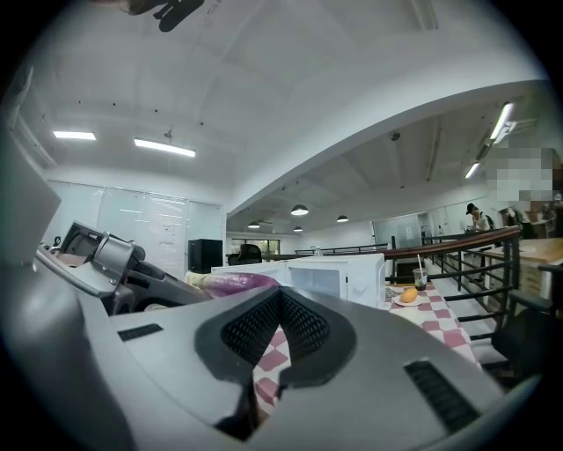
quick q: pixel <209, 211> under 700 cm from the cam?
yes
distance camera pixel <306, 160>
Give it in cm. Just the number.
158.3
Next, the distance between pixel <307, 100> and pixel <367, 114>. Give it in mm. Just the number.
1188
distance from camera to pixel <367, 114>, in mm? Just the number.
991
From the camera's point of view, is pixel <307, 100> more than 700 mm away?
yes
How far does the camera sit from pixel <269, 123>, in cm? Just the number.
237.2
